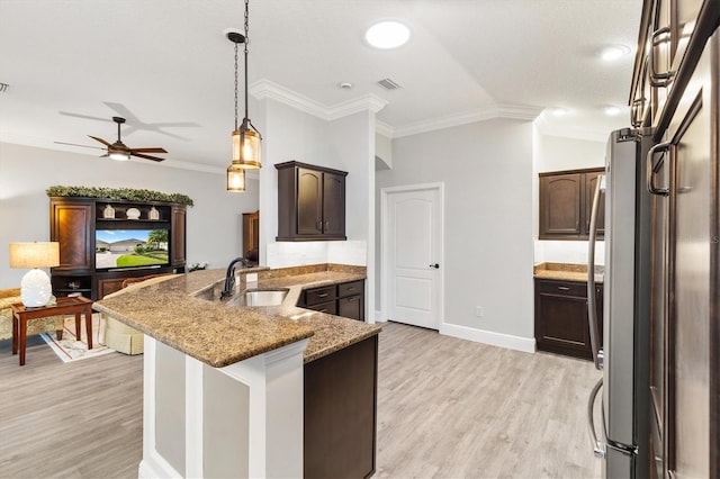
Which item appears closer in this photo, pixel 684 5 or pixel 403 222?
pixel 684 5

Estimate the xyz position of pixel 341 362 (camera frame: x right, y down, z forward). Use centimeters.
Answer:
(-8, 54, 151)

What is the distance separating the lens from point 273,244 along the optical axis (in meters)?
3.77

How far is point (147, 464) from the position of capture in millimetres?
1810

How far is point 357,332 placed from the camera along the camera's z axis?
1.60 meters

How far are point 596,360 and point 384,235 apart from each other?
406 centimetres

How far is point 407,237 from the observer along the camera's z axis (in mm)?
5176

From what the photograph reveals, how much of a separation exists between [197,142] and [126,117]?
1.33m

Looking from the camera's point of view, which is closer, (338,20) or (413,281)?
(338,20)

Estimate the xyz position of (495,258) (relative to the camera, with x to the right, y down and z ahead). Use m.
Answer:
(1.69, 0.23, 4.32)

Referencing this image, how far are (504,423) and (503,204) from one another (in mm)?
2567

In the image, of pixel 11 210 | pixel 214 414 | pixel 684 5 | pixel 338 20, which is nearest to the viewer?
pixel 684 5

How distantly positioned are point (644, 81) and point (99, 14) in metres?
3.33

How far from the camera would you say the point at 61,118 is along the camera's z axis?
468 centimetres

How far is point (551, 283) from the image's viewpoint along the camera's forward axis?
3.98 metres

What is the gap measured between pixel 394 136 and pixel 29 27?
3.94m

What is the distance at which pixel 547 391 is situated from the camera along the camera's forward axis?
3086 millimetres

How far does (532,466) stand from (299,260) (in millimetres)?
2886

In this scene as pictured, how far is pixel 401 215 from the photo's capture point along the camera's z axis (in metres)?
5.23

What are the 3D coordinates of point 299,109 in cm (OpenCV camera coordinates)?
(-69, -150, 399)

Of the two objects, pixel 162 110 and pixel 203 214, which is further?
pixel 203 214

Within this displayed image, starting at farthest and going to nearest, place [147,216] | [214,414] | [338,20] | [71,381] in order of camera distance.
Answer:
1. [147,216]
2. [71,381]
3. [338,20]
4. [214,414]

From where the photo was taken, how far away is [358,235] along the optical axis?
4.18 meters
